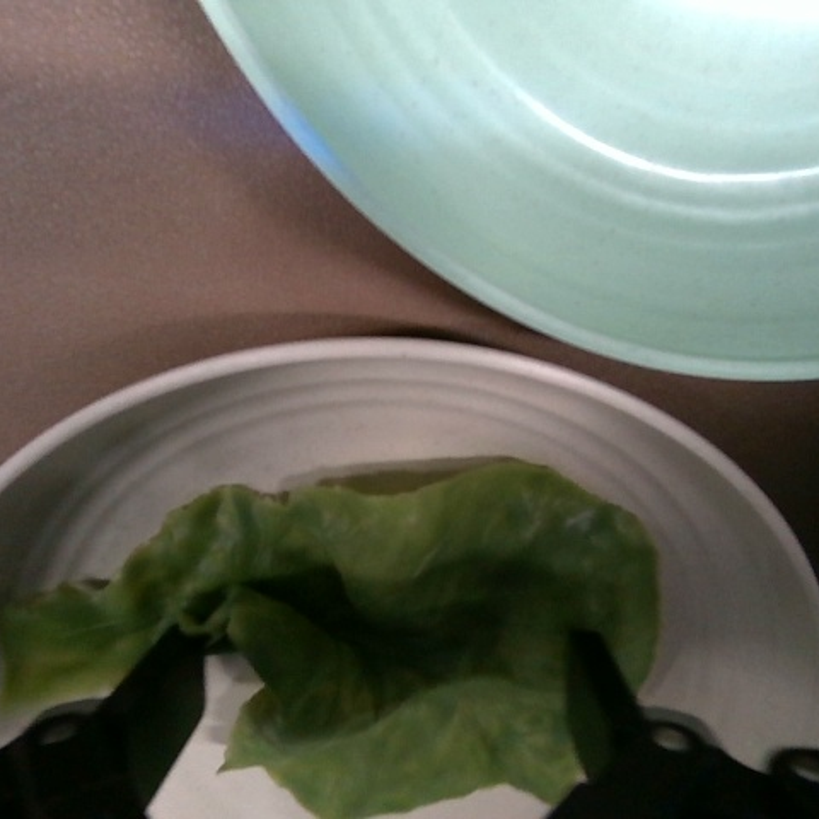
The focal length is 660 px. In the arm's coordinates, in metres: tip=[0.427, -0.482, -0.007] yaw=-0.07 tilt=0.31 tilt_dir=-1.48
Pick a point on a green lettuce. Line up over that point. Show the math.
Green lettuce: pixel (401, 621)
Spot straight below the gripper: (387, 666)
Gap right in the image ~ 0.004 m
Gap up in the image ~ 0.026 m
Image right, in the arm's axes = (cos(yaw), sin(yaw)) = (cos(-0.07), sin(-0.07)) = (0.998, -0.070)
Image up, in the arm's axes = (-sin(yaw), cos(yaw)) = (0.070, 0.998)
Move = gap right * image right + gap up * image up = 0.004 * (0.998, -0.070) + 0.026 * (0.070, 0.998) = (0.006, 0.026) m
Target = tip + move = (0.427, -0.482) + (0.006, 0.026) = (0.433, -0.456) m
Distance to move = sqrt(0.006**2 + 0.026**2) = 0.027 m
Lined up already (within 0.02 m)? 0.027 >= 0.02, so no
